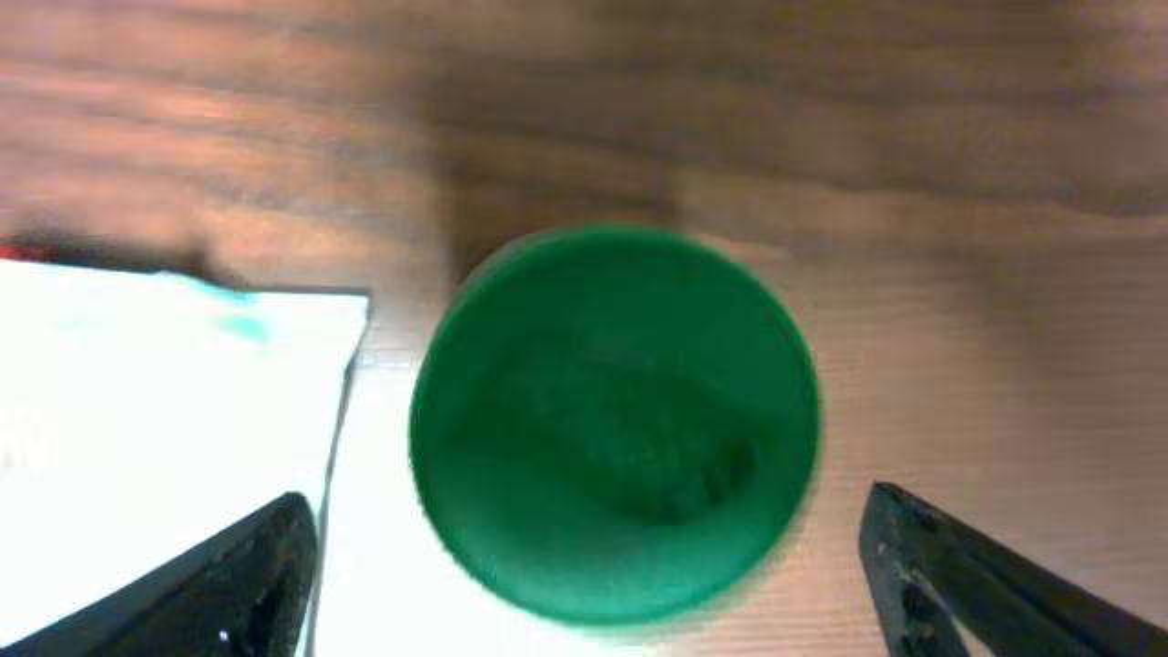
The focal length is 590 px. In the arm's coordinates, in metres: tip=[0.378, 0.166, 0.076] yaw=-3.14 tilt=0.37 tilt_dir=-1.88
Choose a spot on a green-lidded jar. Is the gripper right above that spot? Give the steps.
Green-lidded jar: pixel (614, 418)
Going straight down, the gripper lands at: (577, 543)
Error right in the picture ≈ 0.006 m
Error up in the picture ≈ 0.021 m
Picture right, in the arm's axes = (cos(yaw), sin(yaw)) = (cos(-3.14), sin(-3.14)) = (-1.000, -0.002)
Picture up, in the arm's axes = (-sin(yaw), cos(yaw)) = (0.002, -1.000)
Move = error right × picture right + error up × picture up = 0.006 × (-1.000, -0.002) + 0.021 × (0.002, -1.000) = (-0.006, -0.021) m
New position = tip + move = (0.378, 0.166) + (-0.006, -0.021) = (0.372, 0.145) m
Distance to move = √((-0.006)² + (-0.021)²) = 0.022 m
Lined up (within 0.02 m)? 0.022 ≥ 0.02, so no
